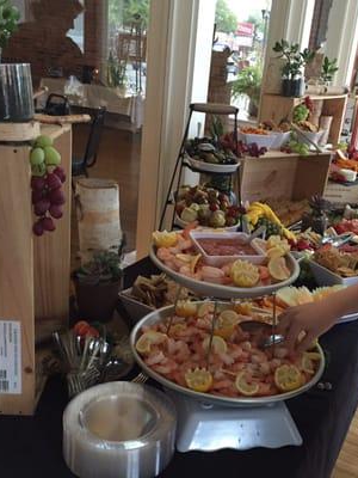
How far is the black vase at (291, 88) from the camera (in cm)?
236.5
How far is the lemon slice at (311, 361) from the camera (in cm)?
89.3
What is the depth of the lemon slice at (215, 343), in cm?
85.2
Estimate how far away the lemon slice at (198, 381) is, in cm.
78.1
